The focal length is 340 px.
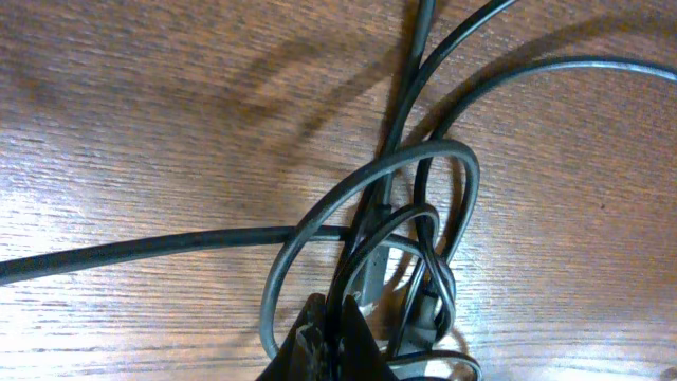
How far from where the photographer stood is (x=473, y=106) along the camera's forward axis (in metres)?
0.10

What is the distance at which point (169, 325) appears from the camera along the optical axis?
0.382 ft

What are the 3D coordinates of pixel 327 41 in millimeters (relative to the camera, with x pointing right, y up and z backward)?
(-3, 38, -88)

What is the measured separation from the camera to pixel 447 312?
0.415ft

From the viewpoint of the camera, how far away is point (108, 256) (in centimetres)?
8.5

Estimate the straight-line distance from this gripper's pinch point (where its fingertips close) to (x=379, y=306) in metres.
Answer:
0.04

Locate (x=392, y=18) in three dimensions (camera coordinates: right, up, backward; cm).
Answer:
(1.4, 4.5, -8.9)

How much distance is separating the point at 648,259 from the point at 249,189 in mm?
170

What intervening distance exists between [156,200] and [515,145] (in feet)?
0.37

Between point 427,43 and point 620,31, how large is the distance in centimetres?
6.1

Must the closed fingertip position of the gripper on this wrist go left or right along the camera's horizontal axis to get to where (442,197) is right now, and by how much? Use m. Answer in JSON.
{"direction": "right", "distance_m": 0.035}

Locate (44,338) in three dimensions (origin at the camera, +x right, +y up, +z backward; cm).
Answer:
(-9.5, -4.7, -11.0)

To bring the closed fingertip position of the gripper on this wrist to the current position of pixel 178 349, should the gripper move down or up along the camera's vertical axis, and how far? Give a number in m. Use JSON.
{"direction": "down", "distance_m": 0.023}

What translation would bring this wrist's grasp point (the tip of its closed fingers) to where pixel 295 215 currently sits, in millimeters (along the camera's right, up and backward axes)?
(-13, 26, -12)

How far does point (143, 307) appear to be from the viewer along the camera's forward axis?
111 mm

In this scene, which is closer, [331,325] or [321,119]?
[331,325]

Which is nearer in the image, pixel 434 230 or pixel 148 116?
pixel 148 116

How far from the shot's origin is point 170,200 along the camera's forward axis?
98 millimetres

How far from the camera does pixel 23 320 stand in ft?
0.35

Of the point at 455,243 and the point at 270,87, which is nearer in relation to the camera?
the point at 270,87

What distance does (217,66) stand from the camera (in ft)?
0.28

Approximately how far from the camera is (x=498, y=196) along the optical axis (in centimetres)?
11.8

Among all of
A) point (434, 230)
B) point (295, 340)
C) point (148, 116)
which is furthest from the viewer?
point (434, 230)

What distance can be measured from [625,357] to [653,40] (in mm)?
161

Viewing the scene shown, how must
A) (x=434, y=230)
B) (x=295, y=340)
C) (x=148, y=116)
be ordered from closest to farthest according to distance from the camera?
(x=295, y=340), (x=148, y=116), (x=434, y=230)

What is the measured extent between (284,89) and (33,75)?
58mm

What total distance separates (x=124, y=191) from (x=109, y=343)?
5.8cm
